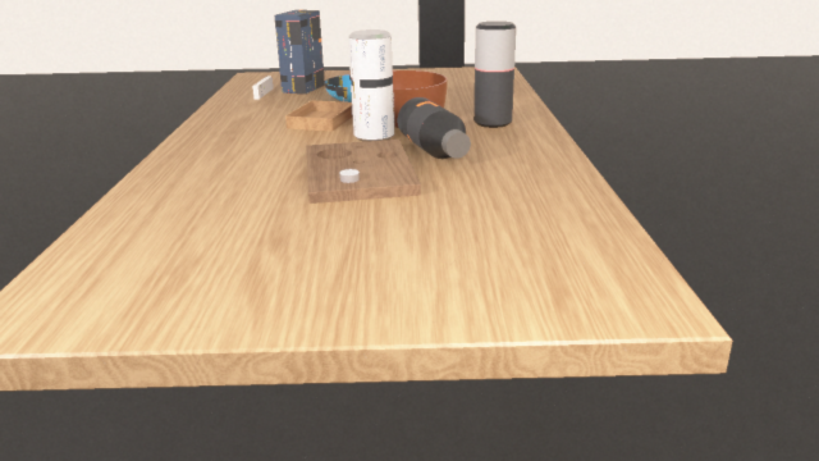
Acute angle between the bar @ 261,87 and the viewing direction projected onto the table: 7°
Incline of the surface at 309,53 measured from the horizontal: 89°
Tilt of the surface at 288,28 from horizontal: 90°
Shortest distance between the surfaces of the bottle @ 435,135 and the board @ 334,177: 0.4 inches
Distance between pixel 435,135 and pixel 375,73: 4.9 inches
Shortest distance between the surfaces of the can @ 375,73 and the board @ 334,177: 1.2 inches
